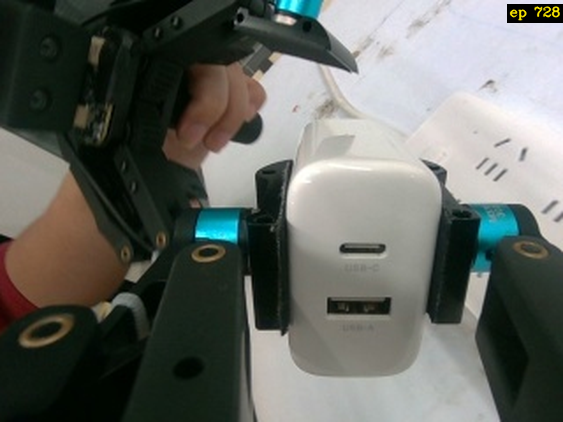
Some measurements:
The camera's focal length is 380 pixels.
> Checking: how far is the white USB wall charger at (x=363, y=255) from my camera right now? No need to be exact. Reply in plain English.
Approximately 9 cm.
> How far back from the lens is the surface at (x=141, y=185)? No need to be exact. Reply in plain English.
16 cm, roughly.
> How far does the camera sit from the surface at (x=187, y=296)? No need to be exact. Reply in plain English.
7 cm from the camera.
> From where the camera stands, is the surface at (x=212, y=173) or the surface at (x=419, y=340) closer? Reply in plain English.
The surface at (x=419, y=340) is closer.
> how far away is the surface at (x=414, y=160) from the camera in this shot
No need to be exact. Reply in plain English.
Its depth is about 8 cm.
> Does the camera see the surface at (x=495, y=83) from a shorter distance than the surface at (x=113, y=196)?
nope
